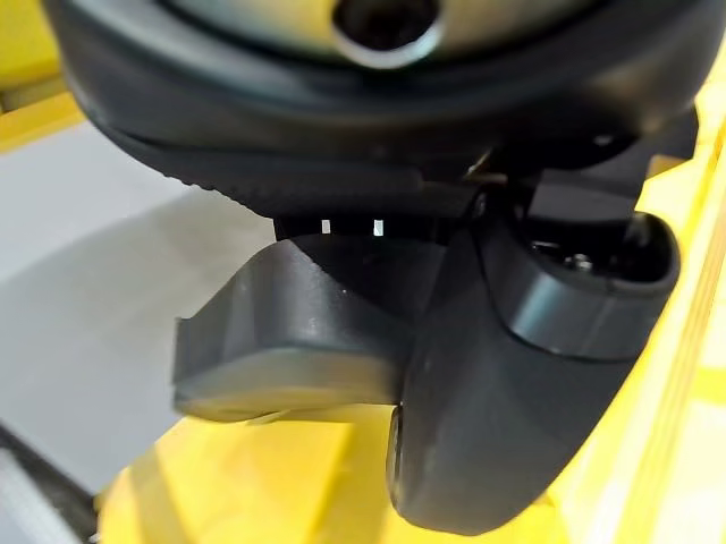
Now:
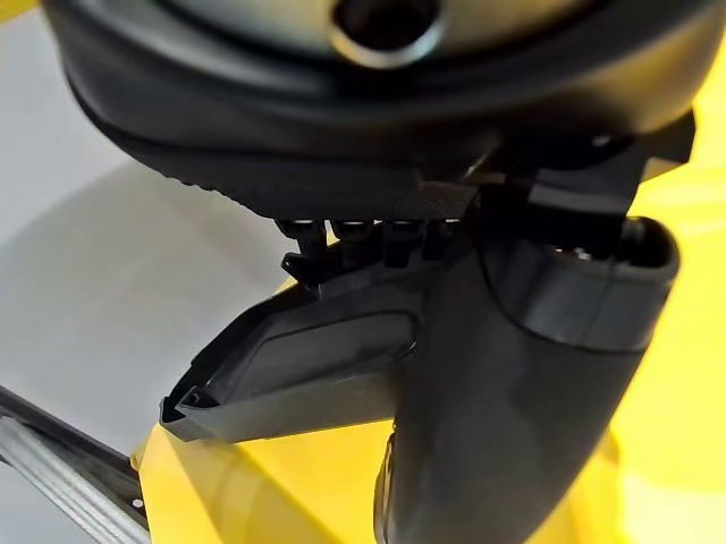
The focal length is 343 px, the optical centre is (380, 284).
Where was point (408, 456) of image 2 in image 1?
on the gripper
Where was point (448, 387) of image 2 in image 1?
on the gripper
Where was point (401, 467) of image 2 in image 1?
on the gripper
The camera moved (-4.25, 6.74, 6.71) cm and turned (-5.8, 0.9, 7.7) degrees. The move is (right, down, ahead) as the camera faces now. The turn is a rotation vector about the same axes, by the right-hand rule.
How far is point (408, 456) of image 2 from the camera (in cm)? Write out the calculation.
In image 1: it moves with the camera, so can't triangulate
Depth by eye ≈ 7.3 cm
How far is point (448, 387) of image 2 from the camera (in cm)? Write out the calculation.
In image 1: it moves with the camera, so can't triangulate
Depth by eye ≈ 6.2 cm
